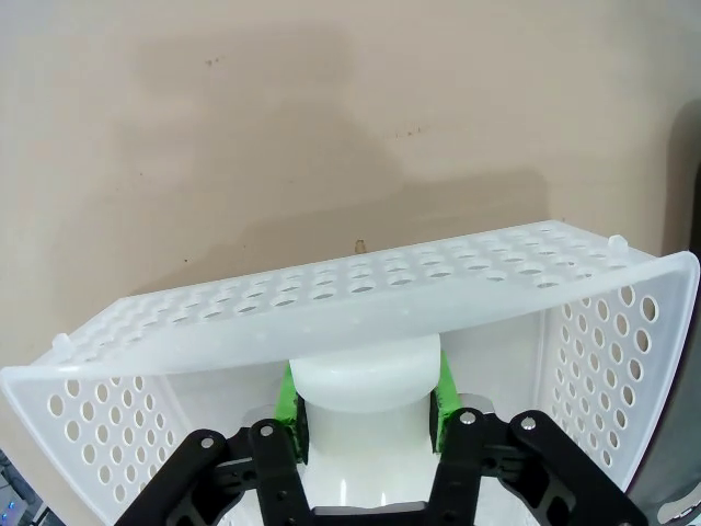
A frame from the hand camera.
What's the distance from my viewpoint to the point at x=279, y=443 in centimetres? A rough figure will do. -> I'd say 10 cm.
How far away does the point at x=213, y=335 sit from the point where this was shot in centimetres? A rough figure will do. -> The point at x=213, y=335 sits about 8 cm away.
Guess how far the point at x=242, y=21 is from the lens. I need it in centimetres. A rough figure will do. -> It's 12 cm away.
Compute the depth of the point at x=630, y=24 in camera coordinates. I need it in centimetres. A rough figure will do. -> I'd say 12 cm.
I want the one farther from the camera, the point at x=678, y=376 or the point at x=654, y=122. -> The point at x=678, y=376 is more distant.
